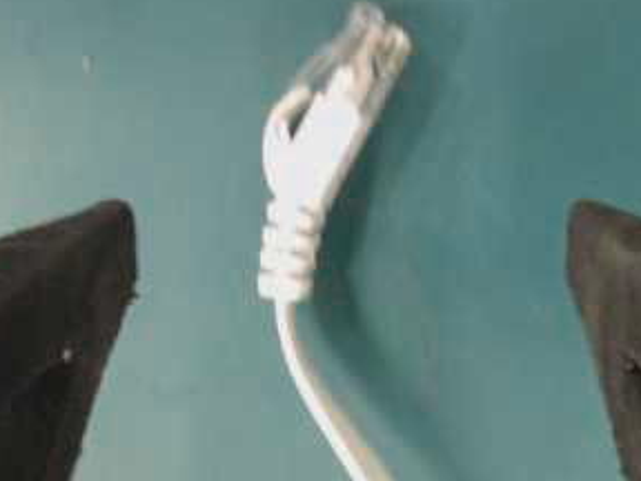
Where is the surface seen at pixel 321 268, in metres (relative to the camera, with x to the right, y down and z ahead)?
(0.000, 0.004, 0.202)

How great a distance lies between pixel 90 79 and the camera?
207 mm

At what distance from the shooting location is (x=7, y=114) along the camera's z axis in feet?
0.687

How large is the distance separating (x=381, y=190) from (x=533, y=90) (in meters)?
0.025

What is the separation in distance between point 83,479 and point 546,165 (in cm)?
7.9

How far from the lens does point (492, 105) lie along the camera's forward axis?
0.198m

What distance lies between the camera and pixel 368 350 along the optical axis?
201 millimetres

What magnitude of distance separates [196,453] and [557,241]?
0.192 ft

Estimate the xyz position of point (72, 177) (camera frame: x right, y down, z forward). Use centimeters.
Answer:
(-3.5, -0.9, 20.8)

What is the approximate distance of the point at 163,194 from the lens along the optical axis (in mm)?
206

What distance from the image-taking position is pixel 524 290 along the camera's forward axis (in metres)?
0.197

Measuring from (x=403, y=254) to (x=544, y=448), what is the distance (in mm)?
32

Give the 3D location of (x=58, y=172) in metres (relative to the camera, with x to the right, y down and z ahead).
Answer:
(-0.037, -0.010, 0.208)

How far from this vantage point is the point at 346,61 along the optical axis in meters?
0.199

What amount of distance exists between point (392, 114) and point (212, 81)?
0.086 ft

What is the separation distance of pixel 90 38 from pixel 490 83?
0.189ft

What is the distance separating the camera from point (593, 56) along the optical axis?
19.5cm

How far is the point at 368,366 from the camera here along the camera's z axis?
201 mm
